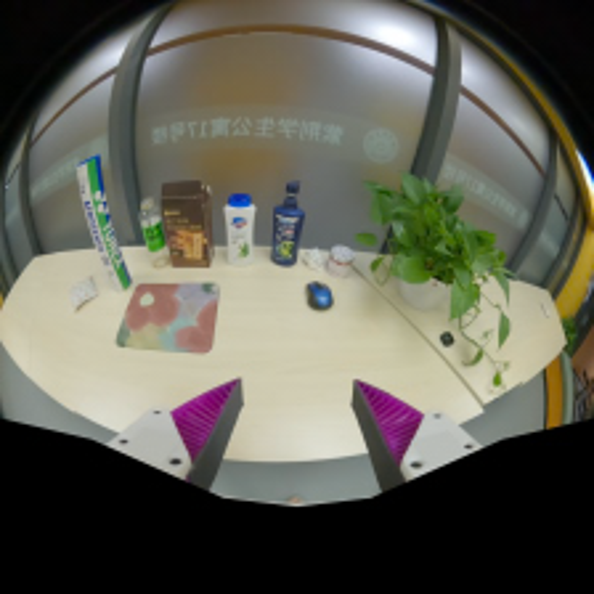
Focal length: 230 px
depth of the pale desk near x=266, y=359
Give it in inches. Around 18.1in.
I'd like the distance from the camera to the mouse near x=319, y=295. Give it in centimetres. The mouse near x=319, y=295 sits about 55.3cm away.
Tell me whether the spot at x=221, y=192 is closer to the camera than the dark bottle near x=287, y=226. no
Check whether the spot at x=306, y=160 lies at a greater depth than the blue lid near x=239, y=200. yes
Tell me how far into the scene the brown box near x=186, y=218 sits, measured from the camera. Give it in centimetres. It's about 50.2cm away.
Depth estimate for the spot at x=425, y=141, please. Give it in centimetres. 52.3cm or so.
